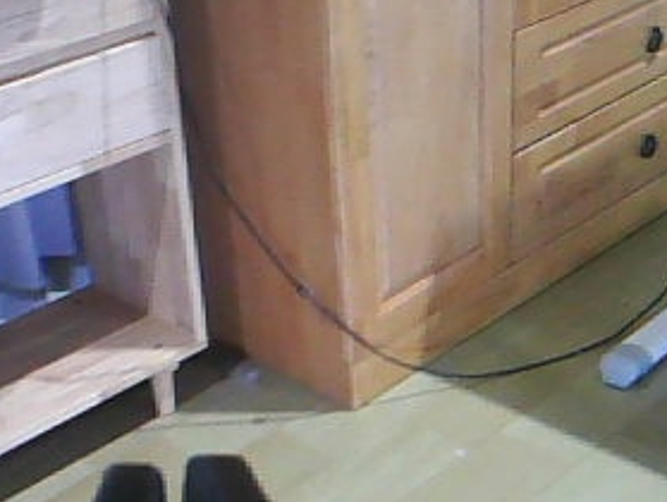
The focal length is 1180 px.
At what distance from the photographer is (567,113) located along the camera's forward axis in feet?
6.608

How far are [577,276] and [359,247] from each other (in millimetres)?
588

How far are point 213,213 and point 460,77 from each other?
42.7 cm

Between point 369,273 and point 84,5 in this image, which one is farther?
point 369,273

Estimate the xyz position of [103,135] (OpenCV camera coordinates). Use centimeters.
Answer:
(-30.1, -15.3, 153.2)

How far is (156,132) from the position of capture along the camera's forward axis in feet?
5.238

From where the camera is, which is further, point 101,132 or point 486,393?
point 486,393

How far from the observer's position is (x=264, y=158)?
5.636ft

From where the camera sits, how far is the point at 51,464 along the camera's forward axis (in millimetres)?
1705

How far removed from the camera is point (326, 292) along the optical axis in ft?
5.710

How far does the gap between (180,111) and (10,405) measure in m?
0.482

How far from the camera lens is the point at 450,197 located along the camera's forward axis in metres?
1.833

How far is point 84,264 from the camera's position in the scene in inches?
77.95

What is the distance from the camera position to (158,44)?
5.092 ft

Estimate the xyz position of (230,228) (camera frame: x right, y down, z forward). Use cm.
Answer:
(-16.0, -3.5, 183.8)

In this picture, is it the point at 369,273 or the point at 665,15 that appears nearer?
the point at 369,273

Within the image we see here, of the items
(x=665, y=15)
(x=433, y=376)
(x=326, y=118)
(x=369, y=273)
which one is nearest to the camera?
(x=326, y=118)

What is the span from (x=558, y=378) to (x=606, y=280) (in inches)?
12.90

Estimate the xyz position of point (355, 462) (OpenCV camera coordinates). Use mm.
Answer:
(29, 298, 1686)

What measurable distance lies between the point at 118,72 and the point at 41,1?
0.503 ft

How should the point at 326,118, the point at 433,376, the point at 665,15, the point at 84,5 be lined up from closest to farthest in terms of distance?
the point at 84,5, the point at 326,118, the point at 433,376, the point at 665,15

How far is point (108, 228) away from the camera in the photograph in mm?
1853

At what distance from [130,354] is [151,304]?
124 mm
